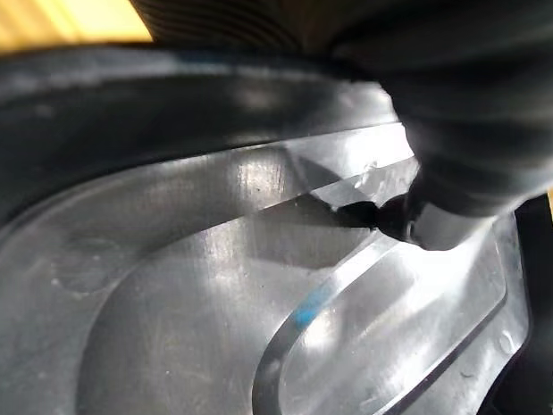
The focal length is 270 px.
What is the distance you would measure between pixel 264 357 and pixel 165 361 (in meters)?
0.03

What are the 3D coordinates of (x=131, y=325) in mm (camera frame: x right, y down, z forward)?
(-36, 30, 69)

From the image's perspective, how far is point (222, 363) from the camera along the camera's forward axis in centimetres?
8.0

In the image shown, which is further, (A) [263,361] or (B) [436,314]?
(B) [436,314]

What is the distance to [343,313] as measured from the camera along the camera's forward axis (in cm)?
10.4

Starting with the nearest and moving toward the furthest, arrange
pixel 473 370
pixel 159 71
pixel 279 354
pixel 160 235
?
pixel 159 71 < pixel 160 235 < pixel 279 354 < pixel 473 370

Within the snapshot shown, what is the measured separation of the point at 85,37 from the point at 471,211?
8.20 inches

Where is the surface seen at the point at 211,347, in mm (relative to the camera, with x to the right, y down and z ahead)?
(-19, 41, 78)

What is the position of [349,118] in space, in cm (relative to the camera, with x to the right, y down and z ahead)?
(2.0, -2.4, 7.2)

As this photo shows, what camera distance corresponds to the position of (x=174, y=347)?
7.3cm

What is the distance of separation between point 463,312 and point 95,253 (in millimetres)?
178

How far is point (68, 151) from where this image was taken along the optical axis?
50 mm

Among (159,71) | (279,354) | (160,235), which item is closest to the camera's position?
(159,71)

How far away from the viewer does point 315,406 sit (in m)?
0.09

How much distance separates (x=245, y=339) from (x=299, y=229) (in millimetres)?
38

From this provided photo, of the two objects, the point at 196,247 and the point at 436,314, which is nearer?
the point at 196,247

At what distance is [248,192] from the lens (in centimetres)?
7.4

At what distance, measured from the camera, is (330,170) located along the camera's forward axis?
8.3 centimetres

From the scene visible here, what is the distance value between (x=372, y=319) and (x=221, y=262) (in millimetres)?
73

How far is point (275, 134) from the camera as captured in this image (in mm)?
68

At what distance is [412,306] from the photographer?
131 millimetres

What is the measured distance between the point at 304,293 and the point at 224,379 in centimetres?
3.6
